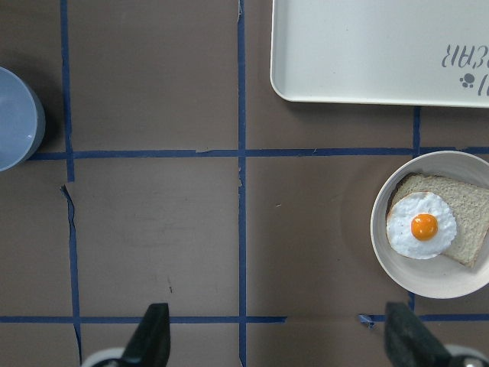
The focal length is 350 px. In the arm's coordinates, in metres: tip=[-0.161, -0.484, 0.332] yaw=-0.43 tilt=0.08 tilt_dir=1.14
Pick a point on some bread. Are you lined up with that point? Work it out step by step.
Bread: at (467, 199)
Going straight down, the gripper lands at: (257, 218)
Offset right in the image ~ 0.285 m
Offset up in the image ~ 0.024 m
Image right, in the arm's axes = (cos(yaw), sin(yaw)) = (cos(-0.43), sin(-0.43)) = (0.909, -0.417)
Image up, in the arm's axes = (-sin(yaw), cos(yaw)) = (0.417, 0.909)
Move = offset right * image right + offset up * image up = 0.285 * (0.909, -0.417) + 0.024 * (0.417, 0.909) = (0.269, -0.097) m
New position = tip + move = (-0.161, -0.484) + (0.269, -0.097) = (0.108, -0.581) m
Distance to move = sqrt(0.269**2 + (-0.097)**2) = 0.286 m
Lined up (within 0.02 m)? 0.286 >= 0.02, so no
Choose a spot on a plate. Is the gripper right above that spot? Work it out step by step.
Plate: at (438, 277)
Going straight down, the gripper lands at: (257, 218)
Offset right in the image ~ 0.254 m
Offset up in the image ~ -0.087 m
Image right, in the arm's axes = (cos(yaw), sin(yaw)) = (cos(-0.43), sin(-0.43)) = (0.909, -0.417)
Image up, in the arm's axes = (-sin(yaw), cos(yaw)) = (0.417, 0.909)
Move = offset right * image right + offset up * image up = 0.254 * (0.909, -0.417) + (-0.087) * (0.417, 0.909) = (0.195, -0.185) m
New position = tip + move = (-0.161, -0.484) + (0.195, -0.185) = (0.034, -0.669) m
Distance to move = sqrt(0.195**2 + (-0.185)**2) = 0.269 m
Lined up (within 0.02 m)? 0.269 >= 0.02, so no
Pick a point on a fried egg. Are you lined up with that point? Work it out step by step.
Fried egg: at (422, 225)
Going straight down, the gripper lands at: (257, 218)
Offset right in the image ~ 0.215 m
Offset up in the image ~ -0.008 m
Image right, in the arm's axes = (cos(yaw), sin(yaw)) = (cos(-0.43), sin(-0.43)) = (0.909, -0.417)
Image up, in the arm's axes = (-sin(yaw), cos(yaw)) = (0.417, 0.909)
Move = offset right * image right + offset up * image up = 0.215 * (0.909, -0.417) + (-0.008) * (0.417, 0.909) = (0.192, -0.097) m
New position = tip + move = (-0.161, -0.484) + (0.192, -0.097) = (0.031, -0.581) m
Distance to move = sqrt(0.192**2 + (-0.097)**2) = 0.215 m
Lined up (within 0.02 m)? 0.215 >= 0.02, so no
